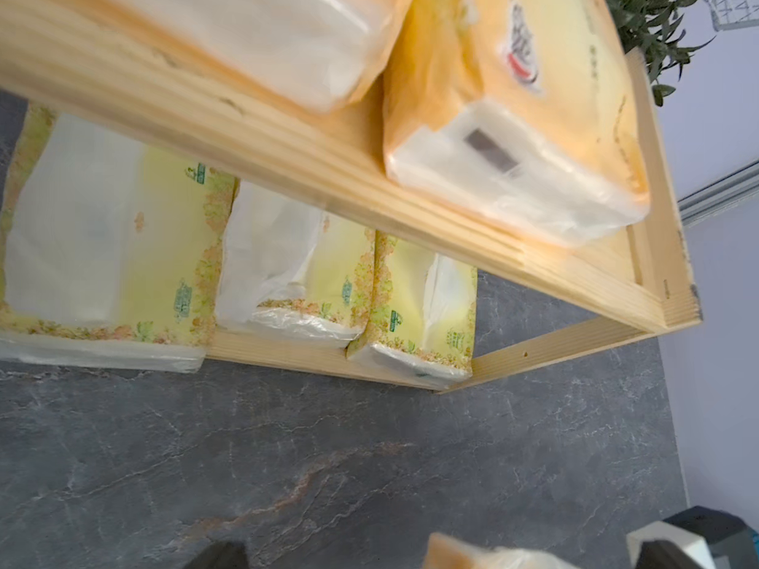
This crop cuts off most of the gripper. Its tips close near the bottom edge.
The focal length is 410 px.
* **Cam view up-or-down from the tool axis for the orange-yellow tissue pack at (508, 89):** up
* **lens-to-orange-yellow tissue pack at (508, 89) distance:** 105 mm
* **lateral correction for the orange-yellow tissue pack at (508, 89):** right: 19 mm
